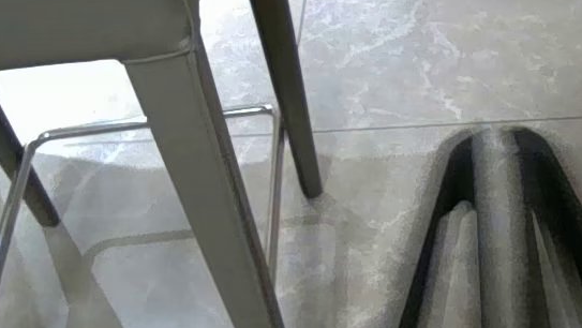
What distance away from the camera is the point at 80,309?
0.942m

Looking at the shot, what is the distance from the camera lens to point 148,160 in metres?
1.142

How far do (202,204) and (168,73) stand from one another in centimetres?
10.3

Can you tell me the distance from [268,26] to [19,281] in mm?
485

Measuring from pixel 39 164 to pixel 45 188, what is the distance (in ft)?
0.214

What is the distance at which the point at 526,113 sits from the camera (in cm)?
108.3

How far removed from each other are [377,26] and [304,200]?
18.59 inches

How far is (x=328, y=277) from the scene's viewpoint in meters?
0.909

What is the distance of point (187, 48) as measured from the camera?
1.327 ft

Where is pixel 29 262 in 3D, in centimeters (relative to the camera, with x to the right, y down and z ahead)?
(-34.3, 13.3, 101.8)

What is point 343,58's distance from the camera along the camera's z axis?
1272mm

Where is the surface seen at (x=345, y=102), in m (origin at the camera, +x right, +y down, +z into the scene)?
(0.095, -0.104, 1.179)

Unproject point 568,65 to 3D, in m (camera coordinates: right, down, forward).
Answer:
(0.489, -0.176, 1.155)

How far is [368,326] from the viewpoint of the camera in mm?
851

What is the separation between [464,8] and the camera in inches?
52.94

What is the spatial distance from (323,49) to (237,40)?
0.165 meters

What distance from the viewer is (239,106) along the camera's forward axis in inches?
45.20
